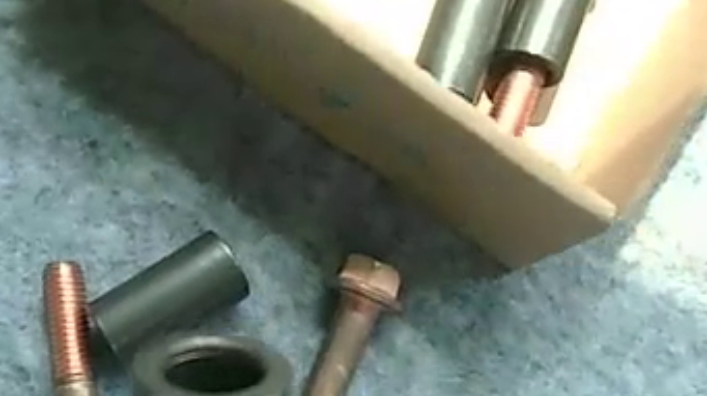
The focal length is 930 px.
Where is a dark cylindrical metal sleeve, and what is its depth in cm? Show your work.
Position in the image: (198, 278)
Endpoints: (96, 342), (235, 258)
Size in pixels = √((235 − 96)² + (342 − 258)²) = 162 px
True size ≈ 3.7 cm
Distance from the camera = focal length × true size ÷ size in pixels = 930 × 3.7 ÷ 162 = 21.2 cm
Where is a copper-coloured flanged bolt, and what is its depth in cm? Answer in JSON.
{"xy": [368, 283], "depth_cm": 21.5}
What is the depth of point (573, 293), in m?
0.237
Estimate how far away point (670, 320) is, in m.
0.239
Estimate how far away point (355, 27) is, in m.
0.185
